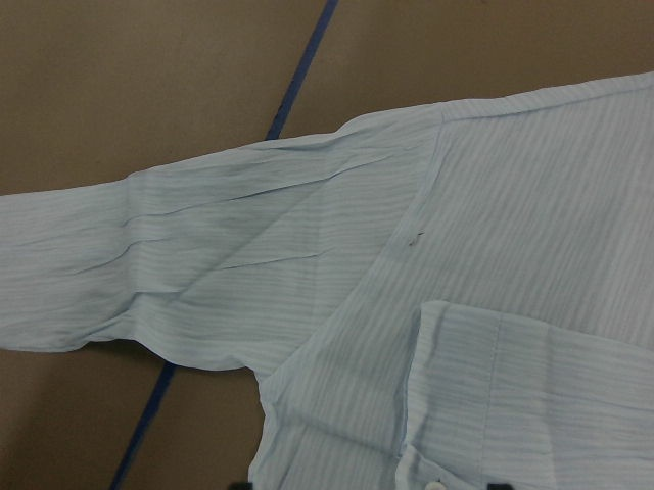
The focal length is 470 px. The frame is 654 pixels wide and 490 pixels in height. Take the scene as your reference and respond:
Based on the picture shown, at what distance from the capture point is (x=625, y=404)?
0.814ft

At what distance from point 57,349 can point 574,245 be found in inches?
13.95

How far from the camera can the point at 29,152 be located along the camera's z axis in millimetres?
411

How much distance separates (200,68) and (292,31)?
0.08 m

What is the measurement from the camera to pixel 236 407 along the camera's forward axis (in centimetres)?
29.7

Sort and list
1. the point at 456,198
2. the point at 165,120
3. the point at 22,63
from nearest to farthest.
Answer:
the point at 456,198
the point at 165,120
the point at 22,63

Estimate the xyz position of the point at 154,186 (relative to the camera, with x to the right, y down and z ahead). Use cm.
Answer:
(-13.4, -4.4, 36.5)

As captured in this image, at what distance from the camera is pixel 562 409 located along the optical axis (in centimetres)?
25.3

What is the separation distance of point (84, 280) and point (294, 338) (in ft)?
0.56

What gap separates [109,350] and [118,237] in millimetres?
84

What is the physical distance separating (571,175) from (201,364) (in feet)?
0.88

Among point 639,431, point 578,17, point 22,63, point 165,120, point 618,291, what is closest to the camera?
point 639,431

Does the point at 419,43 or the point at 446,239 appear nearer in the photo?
the point at 446,239

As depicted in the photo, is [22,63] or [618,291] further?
[22,63]

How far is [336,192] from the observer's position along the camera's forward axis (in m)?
0.33

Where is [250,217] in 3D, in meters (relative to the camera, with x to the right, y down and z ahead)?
(-0.056, -0.018, 0.340)

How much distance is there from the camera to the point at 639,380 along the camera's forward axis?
0.823 feet

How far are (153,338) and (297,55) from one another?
24.3 centimetres

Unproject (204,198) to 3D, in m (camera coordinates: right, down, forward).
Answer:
(-0.092, -0.034, 0.354)

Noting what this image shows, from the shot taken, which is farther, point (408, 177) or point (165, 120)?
point (165, 120)

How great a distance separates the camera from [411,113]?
339mm

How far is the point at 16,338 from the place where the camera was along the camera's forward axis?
34.7 cm

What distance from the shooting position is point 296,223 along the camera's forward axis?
0.33 m
